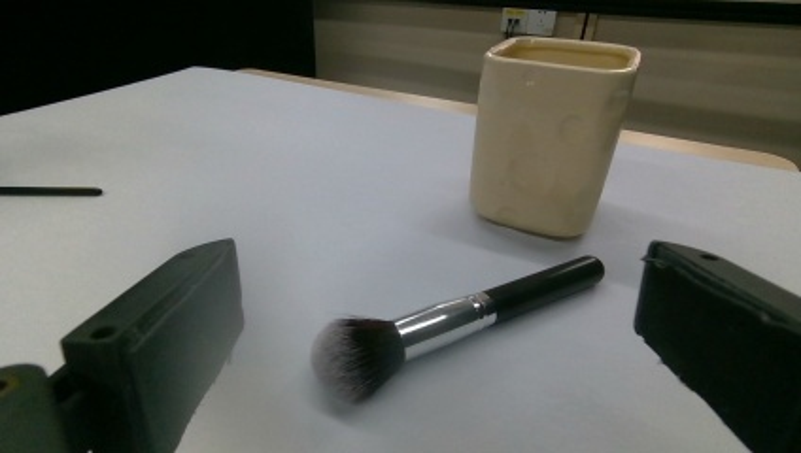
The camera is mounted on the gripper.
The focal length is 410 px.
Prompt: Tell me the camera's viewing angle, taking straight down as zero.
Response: approx. 56 degrees

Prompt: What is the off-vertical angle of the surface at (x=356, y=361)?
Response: approx. 39 degrees

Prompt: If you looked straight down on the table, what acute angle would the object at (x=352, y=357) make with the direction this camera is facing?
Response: approx. 67 degrees

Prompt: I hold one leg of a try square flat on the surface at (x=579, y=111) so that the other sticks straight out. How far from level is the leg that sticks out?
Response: approx. 1 degree

